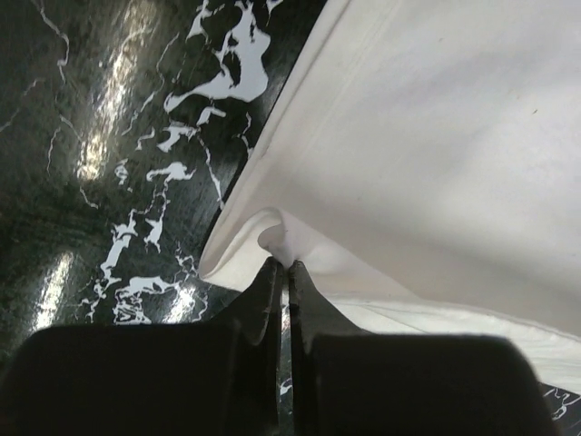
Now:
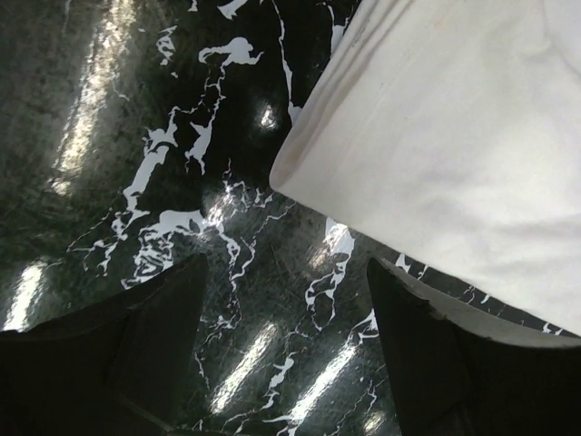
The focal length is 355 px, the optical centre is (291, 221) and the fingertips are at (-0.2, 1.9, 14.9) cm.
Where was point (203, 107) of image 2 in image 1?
[154, 209]
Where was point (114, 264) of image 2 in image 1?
[98, 315]
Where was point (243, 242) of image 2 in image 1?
[197, 296]
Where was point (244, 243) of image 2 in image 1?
[198, 298]
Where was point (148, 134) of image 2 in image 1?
[115, 228]
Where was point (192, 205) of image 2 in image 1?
[154, 273]
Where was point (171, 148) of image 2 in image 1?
[132, 236]
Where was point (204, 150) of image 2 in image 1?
[158, 236]
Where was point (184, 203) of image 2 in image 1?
[147, 272]
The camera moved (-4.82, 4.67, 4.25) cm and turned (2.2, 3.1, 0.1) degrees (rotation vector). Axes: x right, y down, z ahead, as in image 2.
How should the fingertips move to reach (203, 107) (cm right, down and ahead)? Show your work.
Match in image 1: (154, 209)
Lens distortion: small
With the camera's turn undone = (154, 209) rotated by (-2.2, -3.1, -0.1) degrees = (132, 223)
Parallax in y = 223 − 107 = 116 px
Pixels from centre = 223 − 221 = 2 px
Depth = (focal length × move down − pixels from centre × move ahead) ÷ parallax = (355 × 4.67 − 2 × 4.25) ÷ 116 = (1657.85 − 8.5) ÷ 116 = 1649.35 ÷ 116 = 14.2 cm
Right of the camera = (x − centre x) × depth ÷ focal length = (203 − 291) × 14.2 ÷ 355 = -3.5 cm
Down from the camera = (y − centre y) × depth ÷ focal length = (107 − 221) × 14.2 ÷ 355 = -4.6 cm
From the fingertips = (right, down, depth) − fingertips = (-3.5, -4.6, 14.2) − (-0.2, 1.9, 14.9) = (-3.3, -6.5, -0.7) cm
Between the fingers? no
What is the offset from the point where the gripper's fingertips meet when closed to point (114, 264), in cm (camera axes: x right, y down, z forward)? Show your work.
Match in image 1: (98, 315)
Lens distortion: small
With the camera's turn undone = (98, 315) rotated by (-2.2, -3.1, -0.1) degrees = (70, 333)
Parallax in y = 333 − 264 = 69 px
Pixels from centre = 333 − 221 = 112 px
Depth = (focal length × move down − pixels from centre × move ahead) ÷ parallax = (355 × 4.67 − 112 × 4.25) ÷ 69 = (1657.85 − 476) ÷ 69 = 1181.85 ÷ 69 = 17.1 cm
Right of the camera = (x − centre x) × depth ÷ focal length = (114 − 291) × 17.1 ÷ 355 = -8.5 cm
Down from the camera = (y − centre y) × depth ÷ focal length = (264 − 221) × 17.1 ÷ 355 = 2.1 cm
From the fingertips = (right, down, depth) − fingertips = (-8.5, 2.1, 17.1) − (-0.2, 1.9, 14.9) = (-8.3, 0.2, 2.2) cm
Between the fingers? no
